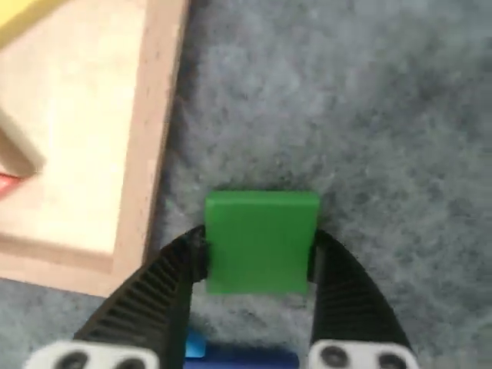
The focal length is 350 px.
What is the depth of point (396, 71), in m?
0.103
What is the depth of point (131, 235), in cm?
11.1
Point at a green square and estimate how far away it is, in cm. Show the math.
Position in the image: (261, 242)
Endpoints: (207, 242), (313, 242)
Apparent span = 313 - 207 = 106 px
Real span ≈ 3.3 cm
Distance = focal length * real span / apparent span = 350 * 3.3 / 106 = 10.9 cm
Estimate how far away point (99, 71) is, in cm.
10.2
